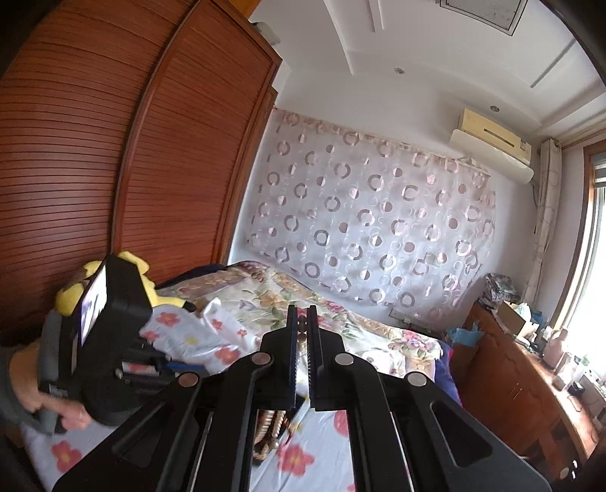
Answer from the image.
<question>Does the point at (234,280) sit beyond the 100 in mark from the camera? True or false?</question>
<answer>false</answer>
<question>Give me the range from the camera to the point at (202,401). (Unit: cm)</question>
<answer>The point at (202,401) sits about 6 cm away.</answer>
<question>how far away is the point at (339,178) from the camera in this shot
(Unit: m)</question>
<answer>Estimated at 2.01 m.</answer>
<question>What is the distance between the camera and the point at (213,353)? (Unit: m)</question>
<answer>I'd say 0.41 m.</answer>
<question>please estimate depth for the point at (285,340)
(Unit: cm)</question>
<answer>It's about 9 cm away.</answer>
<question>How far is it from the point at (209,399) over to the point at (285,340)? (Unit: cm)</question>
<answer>Straight line: 4 cm.</answer>
